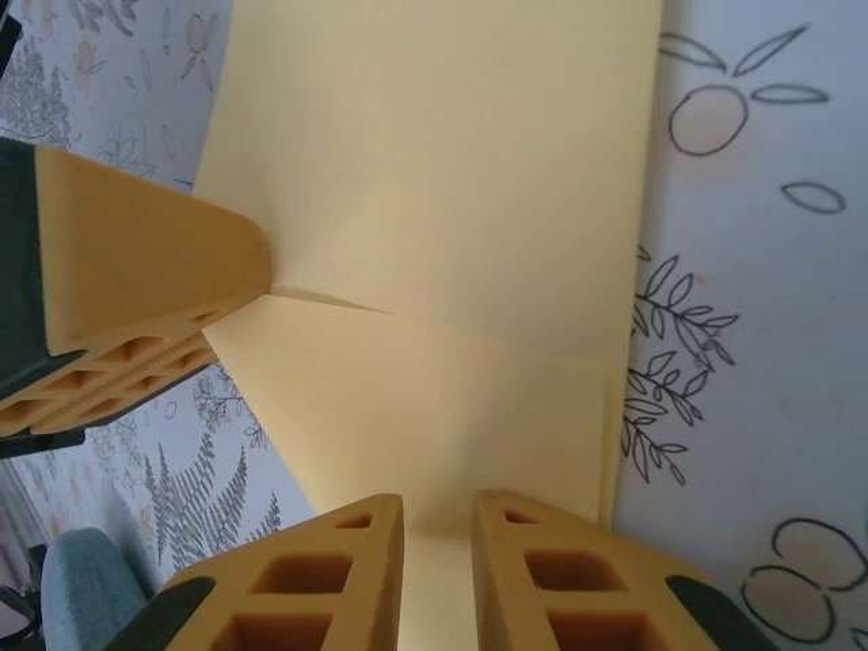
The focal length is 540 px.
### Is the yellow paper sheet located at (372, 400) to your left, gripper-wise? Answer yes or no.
yes

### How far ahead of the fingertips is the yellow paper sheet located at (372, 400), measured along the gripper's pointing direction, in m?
0.022

